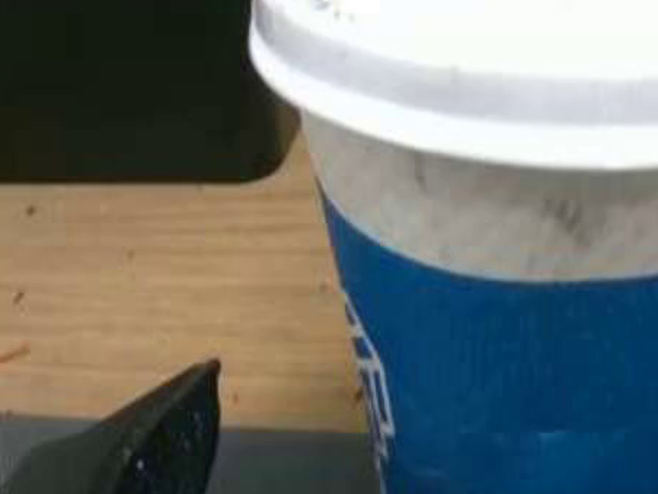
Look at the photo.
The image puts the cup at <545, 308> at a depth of 9 cm.
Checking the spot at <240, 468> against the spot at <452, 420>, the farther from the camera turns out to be the spot at <240, 468>.
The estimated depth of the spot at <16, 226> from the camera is 35 cm.
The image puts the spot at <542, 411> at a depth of 10 cm.
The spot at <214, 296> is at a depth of 29 cm.
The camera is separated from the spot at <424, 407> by 11 cm.
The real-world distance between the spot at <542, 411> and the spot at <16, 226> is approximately 31 cm.
